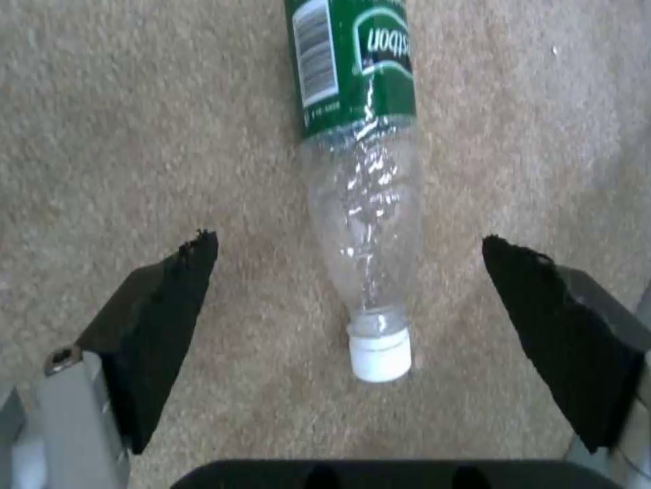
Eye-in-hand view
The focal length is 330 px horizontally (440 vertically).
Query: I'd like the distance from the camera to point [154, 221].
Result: Maybe 14.8 cm.
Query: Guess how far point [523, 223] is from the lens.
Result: The camera is 27.5 cm from point [523, 223].
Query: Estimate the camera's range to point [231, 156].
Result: Approximately 16.6 cm.
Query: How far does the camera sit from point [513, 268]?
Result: About 10.7 cm.
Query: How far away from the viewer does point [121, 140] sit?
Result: 14.4 cm.
